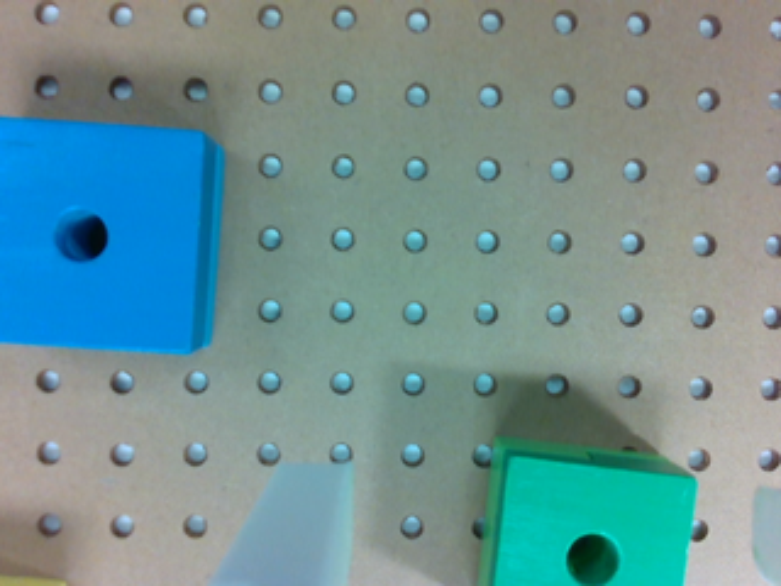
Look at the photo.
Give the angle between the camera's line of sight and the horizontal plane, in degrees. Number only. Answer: 88
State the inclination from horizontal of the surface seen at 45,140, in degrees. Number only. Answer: 3
